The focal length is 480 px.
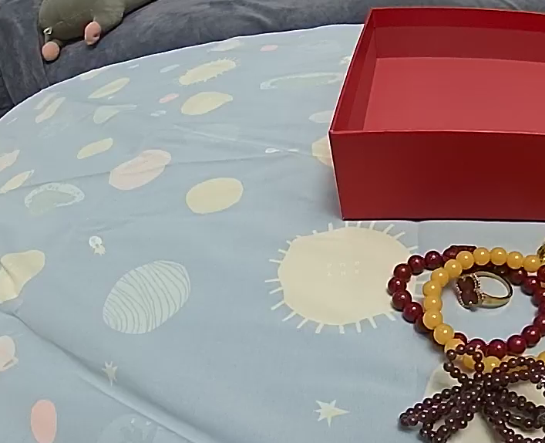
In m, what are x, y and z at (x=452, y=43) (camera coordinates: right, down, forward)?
(0.148, -0.162, 0.376)

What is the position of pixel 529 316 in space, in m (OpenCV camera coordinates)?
(0.100, 0.035, 0.164)

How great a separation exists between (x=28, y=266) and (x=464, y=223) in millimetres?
251

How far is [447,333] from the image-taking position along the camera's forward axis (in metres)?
0.16

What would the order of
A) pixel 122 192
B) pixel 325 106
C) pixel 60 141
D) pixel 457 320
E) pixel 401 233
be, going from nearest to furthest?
pixel 457 320 → pixel 401 233 → pixel 122 192 → pixel 325 106 → pixel 60 141

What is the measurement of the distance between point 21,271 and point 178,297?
12.6cm

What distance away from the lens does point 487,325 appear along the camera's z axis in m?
0.17

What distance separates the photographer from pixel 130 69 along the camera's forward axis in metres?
0.57

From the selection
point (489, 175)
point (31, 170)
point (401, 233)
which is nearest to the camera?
point (489, 175)

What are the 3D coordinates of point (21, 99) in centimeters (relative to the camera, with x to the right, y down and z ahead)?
(-66.4, -34.3, 109.6)

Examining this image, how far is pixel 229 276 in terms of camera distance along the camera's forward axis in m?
0.22

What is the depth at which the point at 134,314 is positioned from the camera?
8.40 inches

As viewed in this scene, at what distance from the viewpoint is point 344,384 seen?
0.16 m

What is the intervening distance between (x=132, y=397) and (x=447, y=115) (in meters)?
0.26

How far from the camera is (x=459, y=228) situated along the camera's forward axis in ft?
0.69

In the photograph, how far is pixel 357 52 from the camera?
28.7 centimetres

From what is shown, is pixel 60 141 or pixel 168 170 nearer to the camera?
pixel 168 170

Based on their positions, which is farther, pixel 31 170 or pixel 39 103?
pixel 39 103

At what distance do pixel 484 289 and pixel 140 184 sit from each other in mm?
225

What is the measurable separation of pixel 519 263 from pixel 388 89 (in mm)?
208

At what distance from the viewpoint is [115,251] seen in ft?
0.84

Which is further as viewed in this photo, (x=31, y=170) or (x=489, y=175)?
(x=31, y=170)

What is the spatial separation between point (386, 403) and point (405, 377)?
0.50 inches
